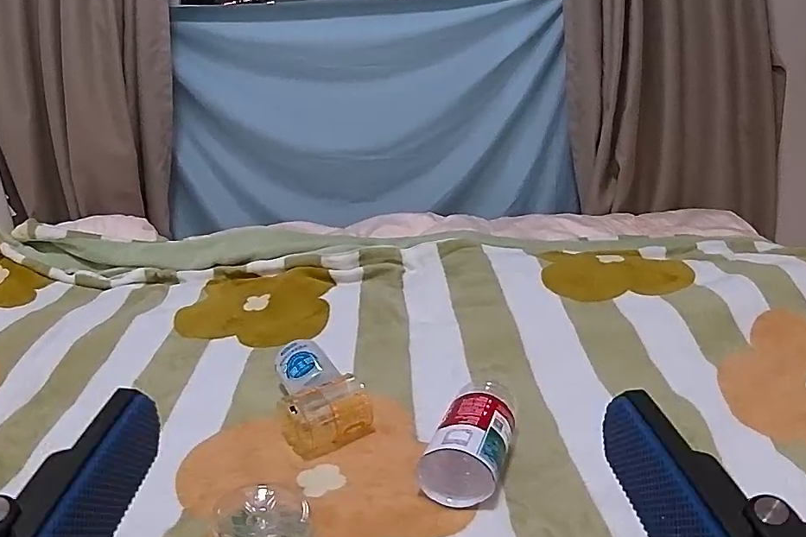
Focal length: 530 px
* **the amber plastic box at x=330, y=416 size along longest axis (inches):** 4
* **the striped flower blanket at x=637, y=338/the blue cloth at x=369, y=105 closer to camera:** striped flower blanket
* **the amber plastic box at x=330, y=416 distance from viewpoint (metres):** 0.49
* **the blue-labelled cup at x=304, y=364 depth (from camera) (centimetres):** 55
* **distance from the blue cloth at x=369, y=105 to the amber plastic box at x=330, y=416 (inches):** 38
